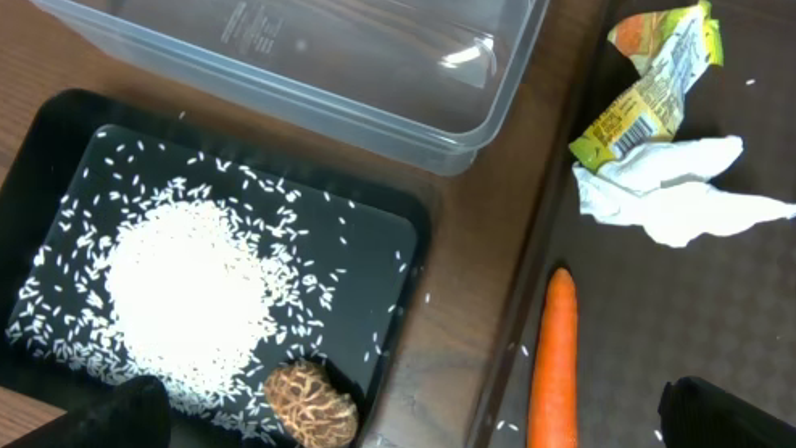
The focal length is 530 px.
<question>Where should a robot be, right or left of the carrot, to pull it away from the side edge of the picture it's nearest?</question>
<answer>Left</answer>
<question>To come at the carrot from its side facing away from the gripper, should you approach it from its right or left, in the camera's view?</question>
<answer>Right</answer>
<question>Going to the white tissue and then back again, does the gripper move rightward first, in the camera's view?</question>
<answer>Yes</answer>
<question>Gust hitting the black tray near <690, 310> on its centre-facing side: would it move right or left in the photo?</question>
<answer>Right</answer>
<question>Which way, left or right, should you tell someone standing in front of the camera and facing it to turn so the white tissue is straight ahead?</question>
<answer>Left</answer>
